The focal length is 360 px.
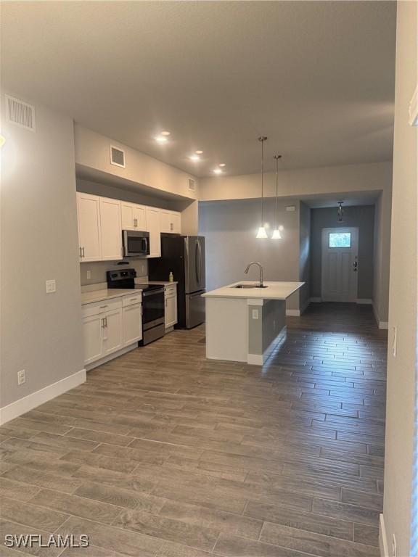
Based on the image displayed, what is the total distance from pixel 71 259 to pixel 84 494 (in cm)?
245

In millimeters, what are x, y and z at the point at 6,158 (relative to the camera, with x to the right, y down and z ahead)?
(-1764, -1048, 3154)

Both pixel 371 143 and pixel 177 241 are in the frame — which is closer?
pixel 371 143

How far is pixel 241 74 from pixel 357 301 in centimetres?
814

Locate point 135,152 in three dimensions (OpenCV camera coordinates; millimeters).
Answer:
(-1054, -1802, 5172)

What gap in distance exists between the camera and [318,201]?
817cm

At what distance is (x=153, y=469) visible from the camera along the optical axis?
2.43m

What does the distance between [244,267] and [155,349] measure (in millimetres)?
3527

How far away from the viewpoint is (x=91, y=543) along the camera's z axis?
1.82 m

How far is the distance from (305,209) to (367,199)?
1.41m

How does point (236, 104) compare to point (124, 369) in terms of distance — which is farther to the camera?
point (124, 369)

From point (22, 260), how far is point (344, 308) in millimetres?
7587

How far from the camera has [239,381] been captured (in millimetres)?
4000

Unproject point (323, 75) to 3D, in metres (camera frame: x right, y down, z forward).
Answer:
(0.96, -1.71, 3.04)

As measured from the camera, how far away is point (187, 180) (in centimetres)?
689

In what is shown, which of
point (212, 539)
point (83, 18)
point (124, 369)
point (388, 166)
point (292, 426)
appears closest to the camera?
point (212, 539)

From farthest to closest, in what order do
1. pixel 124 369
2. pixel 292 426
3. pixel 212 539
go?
1. pixel 124 369
2. pixel 292 426
3. pixel 212 539

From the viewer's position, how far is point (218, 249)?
8.46 m

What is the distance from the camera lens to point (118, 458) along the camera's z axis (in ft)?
8.39

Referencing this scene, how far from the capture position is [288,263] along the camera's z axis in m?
7.82

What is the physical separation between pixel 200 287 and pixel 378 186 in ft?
12.0

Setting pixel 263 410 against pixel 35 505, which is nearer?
pixel 35 505

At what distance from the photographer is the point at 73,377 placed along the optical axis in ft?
13.0
